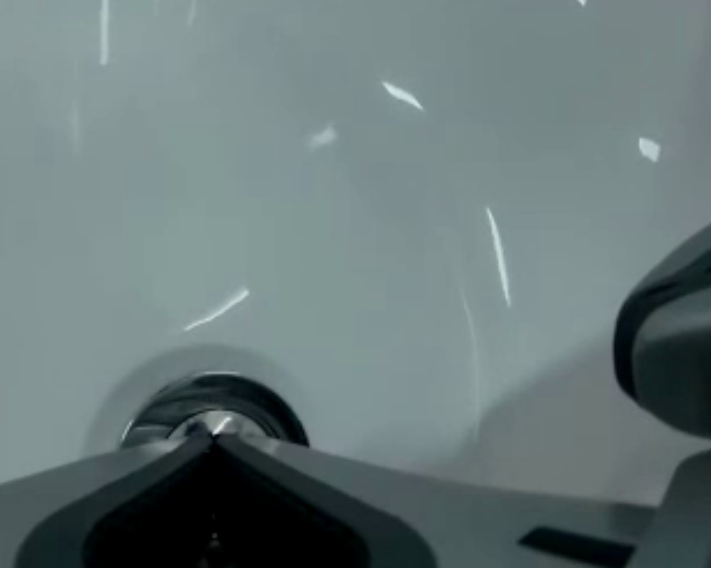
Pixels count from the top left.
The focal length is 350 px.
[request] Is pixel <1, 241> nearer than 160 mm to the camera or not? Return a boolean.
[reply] true
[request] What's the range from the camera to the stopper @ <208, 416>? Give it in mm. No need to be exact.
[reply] 106
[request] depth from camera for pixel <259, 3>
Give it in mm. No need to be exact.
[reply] 189
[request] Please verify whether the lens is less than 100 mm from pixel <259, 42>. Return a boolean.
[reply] false
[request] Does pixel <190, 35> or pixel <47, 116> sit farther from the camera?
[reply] pixel <190, 35>
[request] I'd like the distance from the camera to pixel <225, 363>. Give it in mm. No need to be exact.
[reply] 111
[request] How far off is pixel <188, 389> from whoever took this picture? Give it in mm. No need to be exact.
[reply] 101
